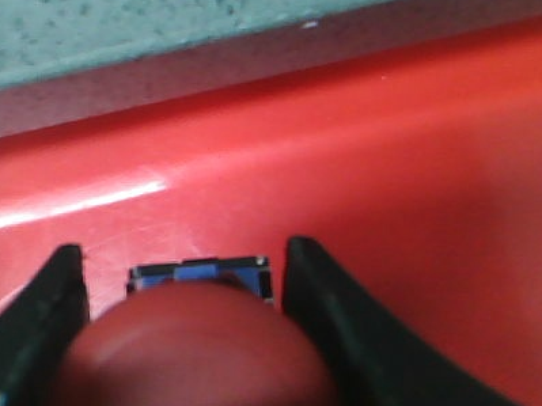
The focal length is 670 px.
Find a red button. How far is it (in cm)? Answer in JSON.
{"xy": [194, 364], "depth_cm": 8.0}
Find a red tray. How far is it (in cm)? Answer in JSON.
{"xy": [457, 154], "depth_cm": 22.3}
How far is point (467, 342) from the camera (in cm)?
20.8
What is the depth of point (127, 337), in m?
0.083
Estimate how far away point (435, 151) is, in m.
0.224
